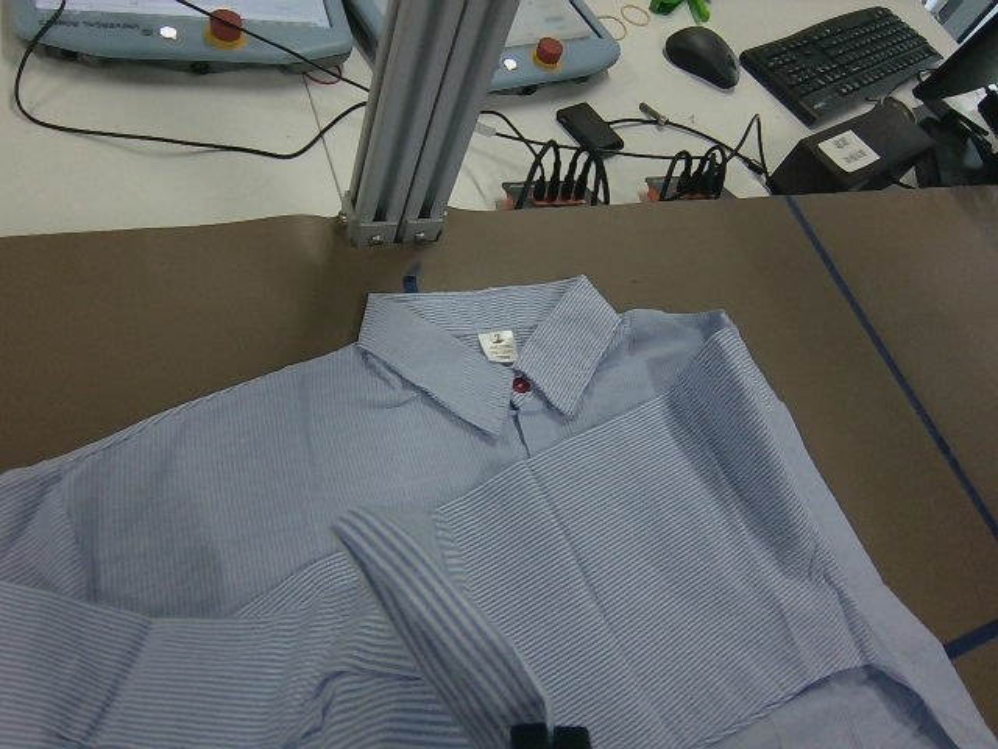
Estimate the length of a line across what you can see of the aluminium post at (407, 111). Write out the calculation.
True size ≈ 6.4 cm
Endpoints: (369, 99), (471, 133)
Size in pixels = √((471 - 369)² + (133 - 99)²) = 108 px
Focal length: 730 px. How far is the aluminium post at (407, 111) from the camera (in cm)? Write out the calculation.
Distance = focal length · true size / size in pixels = 730 · 6.4 / 108 = 43.3 cm
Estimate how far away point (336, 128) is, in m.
0.707
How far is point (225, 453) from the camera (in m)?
0.402
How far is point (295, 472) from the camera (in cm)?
40.8
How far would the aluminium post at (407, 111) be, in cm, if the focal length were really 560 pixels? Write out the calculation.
Distance = focal length · true size / size in pixels = 560 · 6.4 / 108 = 33.2 cm
